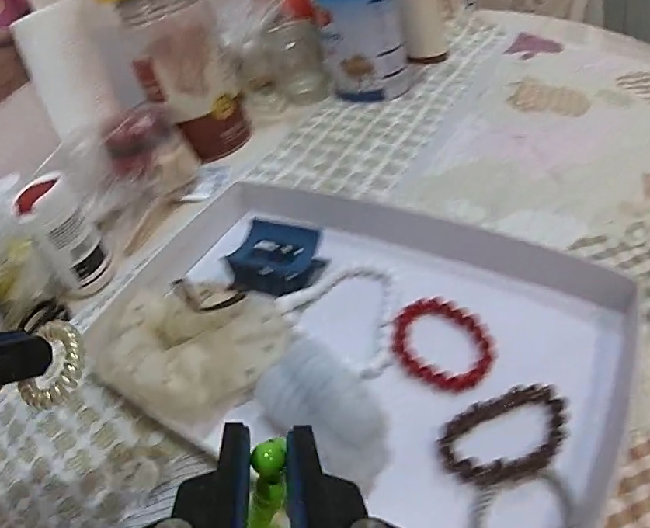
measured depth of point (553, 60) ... 24.1 inches
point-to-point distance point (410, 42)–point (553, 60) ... 8.8 inches
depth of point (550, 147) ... 17.3 inches
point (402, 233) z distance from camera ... 13.9 inches
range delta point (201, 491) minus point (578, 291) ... -8.2 inches
